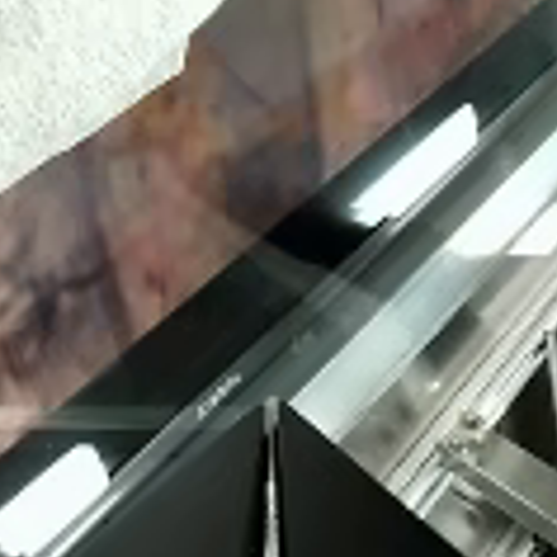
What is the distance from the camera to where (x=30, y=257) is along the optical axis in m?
0.399

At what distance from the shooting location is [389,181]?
22.85 inches

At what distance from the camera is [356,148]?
1.810 feet

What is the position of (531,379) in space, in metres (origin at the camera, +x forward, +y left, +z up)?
(0.678, -0.150, -0.061)

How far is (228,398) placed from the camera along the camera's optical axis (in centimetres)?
50.1

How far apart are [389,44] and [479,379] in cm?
20.3

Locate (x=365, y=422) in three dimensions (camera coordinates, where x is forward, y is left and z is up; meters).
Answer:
(0.571, -0.044, -0.072)

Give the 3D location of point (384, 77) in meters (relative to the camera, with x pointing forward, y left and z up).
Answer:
(0.560, -0.052, 0.099)

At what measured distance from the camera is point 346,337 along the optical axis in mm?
548

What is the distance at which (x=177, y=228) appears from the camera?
45.8cm

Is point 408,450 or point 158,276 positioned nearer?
point 158,276

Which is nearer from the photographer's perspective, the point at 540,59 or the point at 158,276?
the point at 158,276

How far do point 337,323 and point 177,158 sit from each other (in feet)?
0.457

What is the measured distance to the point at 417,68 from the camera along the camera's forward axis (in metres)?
0.582

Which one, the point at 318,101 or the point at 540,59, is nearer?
the point at 318,101

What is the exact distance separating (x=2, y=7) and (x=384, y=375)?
291 mm

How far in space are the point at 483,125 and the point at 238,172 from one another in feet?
0.720

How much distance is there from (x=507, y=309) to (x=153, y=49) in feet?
1.126

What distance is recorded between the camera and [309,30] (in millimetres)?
502

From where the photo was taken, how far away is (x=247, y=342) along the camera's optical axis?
51.0 centimetres

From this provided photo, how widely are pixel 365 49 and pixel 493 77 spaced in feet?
0.450
